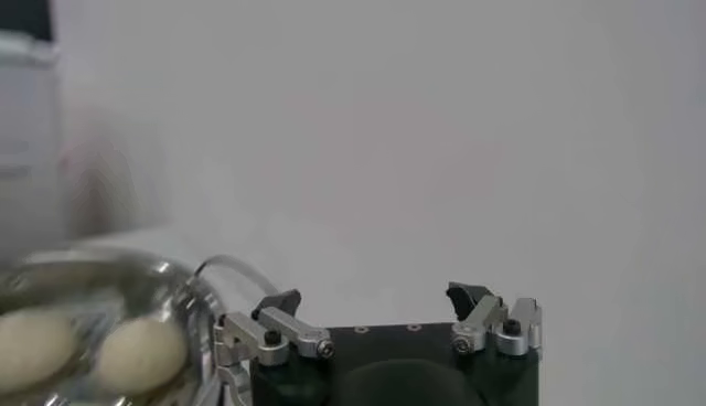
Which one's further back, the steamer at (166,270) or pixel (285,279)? Pixel (285,279) is further.
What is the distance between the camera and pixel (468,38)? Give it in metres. It's roughly 0.347 metres from the lens.
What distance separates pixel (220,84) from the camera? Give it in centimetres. 63.4 centimetres or so.
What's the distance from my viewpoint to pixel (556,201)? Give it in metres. It's about 0.325 metres away.
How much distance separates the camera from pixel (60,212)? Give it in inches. Maybe 39.2 inches.
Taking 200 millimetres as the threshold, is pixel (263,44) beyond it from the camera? yes
